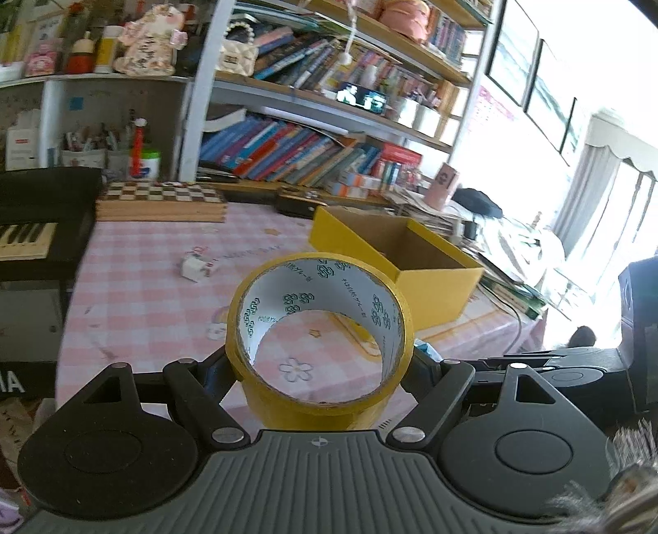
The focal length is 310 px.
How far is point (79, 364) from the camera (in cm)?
24.3
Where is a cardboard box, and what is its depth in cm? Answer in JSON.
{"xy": [437, 279], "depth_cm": 42.1}
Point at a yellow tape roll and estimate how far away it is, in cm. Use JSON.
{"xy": [307, 280], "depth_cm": 15.9}
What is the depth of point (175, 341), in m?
0.33
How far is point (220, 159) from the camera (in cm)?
78.9
